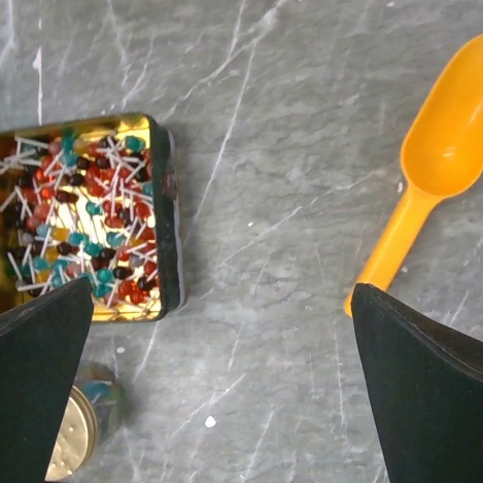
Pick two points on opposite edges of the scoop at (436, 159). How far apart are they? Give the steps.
Physical size: about 5.9 cm
Endpoints: (403, 141), (475, 181)
Size in the image = sqrt((475 - 403)^2 + (181 - 141)^2) = 82 px
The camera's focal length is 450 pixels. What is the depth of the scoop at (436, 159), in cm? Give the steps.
Distance = focal length * physical size / size in the image = 450 * 5.9 / 82 = 32.4 cm
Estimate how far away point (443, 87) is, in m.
0.316
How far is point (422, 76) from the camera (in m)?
0.366
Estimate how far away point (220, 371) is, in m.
0.402
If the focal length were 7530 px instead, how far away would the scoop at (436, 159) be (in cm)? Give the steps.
Distance = focal length * physical size / size in the image = 7530 * 5.9 / 82 = 541.8 cm
